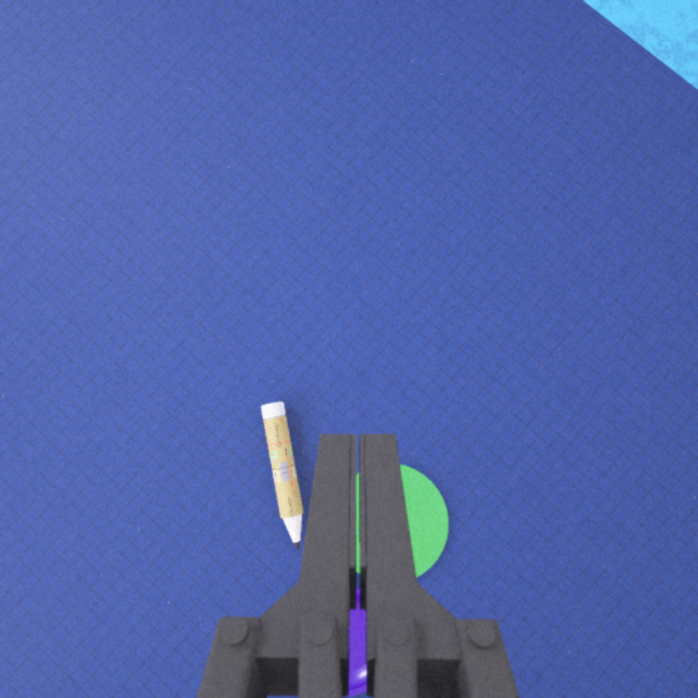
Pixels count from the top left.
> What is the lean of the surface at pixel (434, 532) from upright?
About 90°
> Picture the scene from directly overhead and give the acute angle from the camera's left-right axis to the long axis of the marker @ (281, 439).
About 79°
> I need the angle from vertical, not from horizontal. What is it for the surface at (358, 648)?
About 90°
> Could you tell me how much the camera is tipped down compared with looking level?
About 84°
